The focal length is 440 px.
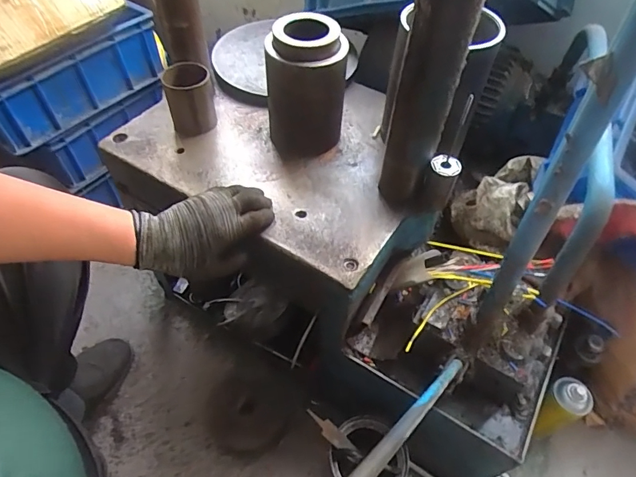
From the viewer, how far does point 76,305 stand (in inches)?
25.27

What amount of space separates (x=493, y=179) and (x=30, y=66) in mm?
848

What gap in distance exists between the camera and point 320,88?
0.59m

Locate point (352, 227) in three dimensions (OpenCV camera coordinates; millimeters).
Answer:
(46, -14, 589)

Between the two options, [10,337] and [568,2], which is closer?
[10,337]

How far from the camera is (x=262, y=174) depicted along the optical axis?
0.64 metres

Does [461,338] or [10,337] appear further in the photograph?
[461,338]

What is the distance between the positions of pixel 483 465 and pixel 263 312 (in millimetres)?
477

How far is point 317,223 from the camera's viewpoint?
0.59 m

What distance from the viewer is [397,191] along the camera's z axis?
23.91 inches

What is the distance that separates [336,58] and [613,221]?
442 millimetres

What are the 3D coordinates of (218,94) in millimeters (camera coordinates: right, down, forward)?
(-175, -254, 766)

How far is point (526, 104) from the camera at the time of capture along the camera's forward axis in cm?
80.7

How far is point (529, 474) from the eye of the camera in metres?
0.80

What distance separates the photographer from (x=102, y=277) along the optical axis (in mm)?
1011

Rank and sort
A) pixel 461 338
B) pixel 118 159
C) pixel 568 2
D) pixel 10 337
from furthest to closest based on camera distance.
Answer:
pixel 568 2, pixel 118 159, pixel 461 338, pixel 10 337

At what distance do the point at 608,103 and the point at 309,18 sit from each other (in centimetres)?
40.1

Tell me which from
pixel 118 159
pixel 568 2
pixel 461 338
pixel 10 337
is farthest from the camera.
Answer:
pixel 568 2

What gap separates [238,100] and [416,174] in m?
0.36

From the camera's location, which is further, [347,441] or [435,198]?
[347,441]

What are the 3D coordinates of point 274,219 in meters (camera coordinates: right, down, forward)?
(-0.059, -0.026, 0.594)

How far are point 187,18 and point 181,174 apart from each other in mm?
230

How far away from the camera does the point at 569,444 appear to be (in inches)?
32.87
